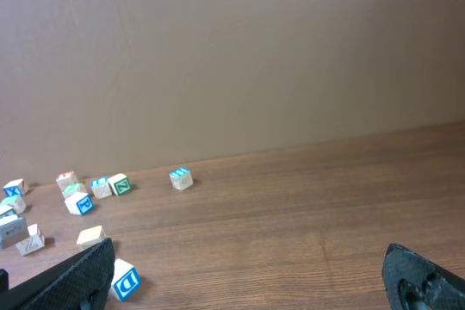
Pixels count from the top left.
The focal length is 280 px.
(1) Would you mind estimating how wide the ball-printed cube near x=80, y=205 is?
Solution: 4.2 centimeters or so.
